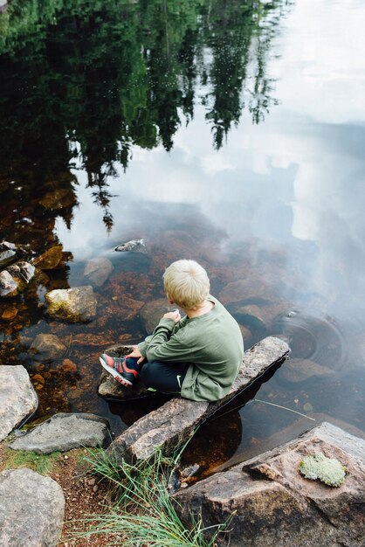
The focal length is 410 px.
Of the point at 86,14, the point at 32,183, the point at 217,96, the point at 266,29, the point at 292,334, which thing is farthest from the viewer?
the point at 86,14

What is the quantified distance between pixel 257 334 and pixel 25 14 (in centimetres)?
3319

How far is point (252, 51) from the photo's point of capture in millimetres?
20891

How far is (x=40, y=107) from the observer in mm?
13883

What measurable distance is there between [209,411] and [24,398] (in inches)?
81.6

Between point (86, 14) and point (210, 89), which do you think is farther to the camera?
point (86, 14)

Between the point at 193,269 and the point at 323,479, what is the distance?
201cm

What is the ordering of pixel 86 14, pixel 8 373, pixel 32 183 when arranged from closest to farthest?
pixel 8 373 → pixel 32 183 → pixel 86 14

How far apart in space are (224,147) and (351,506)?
1039 centimetres

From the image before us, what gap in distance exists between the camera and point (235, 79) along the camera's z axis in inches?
653

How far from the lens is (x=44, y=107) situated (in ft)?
45.8

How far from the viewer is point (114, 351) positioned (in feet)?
17.4

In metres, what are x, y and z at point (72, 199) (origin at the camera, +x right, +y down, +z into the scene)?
(-2.48, -1.66, 9.20)

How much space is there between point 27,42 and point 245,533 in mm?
26733

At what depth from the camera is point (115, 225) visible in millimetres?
8680

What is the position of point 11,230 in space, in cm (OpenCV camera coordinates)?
(-332, -84, 798)

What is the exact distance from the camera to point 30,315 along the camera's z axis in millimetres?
6199

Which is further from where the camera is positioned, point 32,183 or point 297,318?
point 32,183

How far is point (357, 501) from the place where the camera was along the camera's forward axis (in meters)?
2.78

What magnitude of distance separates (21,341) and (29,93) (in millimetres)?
12631

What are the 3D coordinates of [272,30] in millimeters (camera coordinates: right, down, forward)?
(5742, -15602, 26312)

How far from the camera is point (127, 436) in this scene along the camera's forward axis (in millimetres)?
3781
